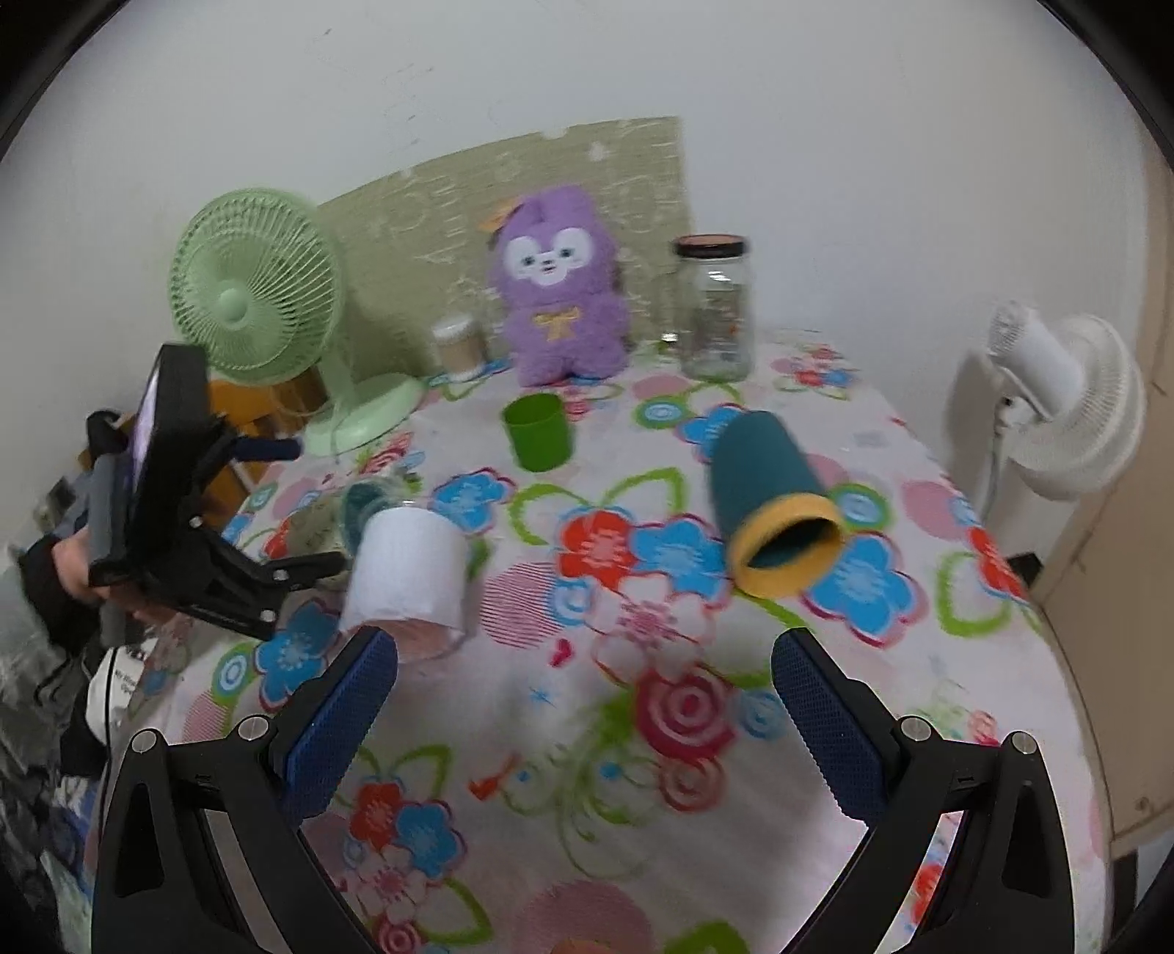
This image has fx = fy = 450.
Prompt: Set the gripper width for the small green cup: how wide is it? Measure in cm. A rough figure will do.
Response: 5

Prompt: Work out how far the purple plush is from the camera's viewpoint. Measure in cm. A rough figure will do.
Response: 42

Prompt: distance from camera to the small green cup? Measure in cm. A rough figure will do.
Response: 37

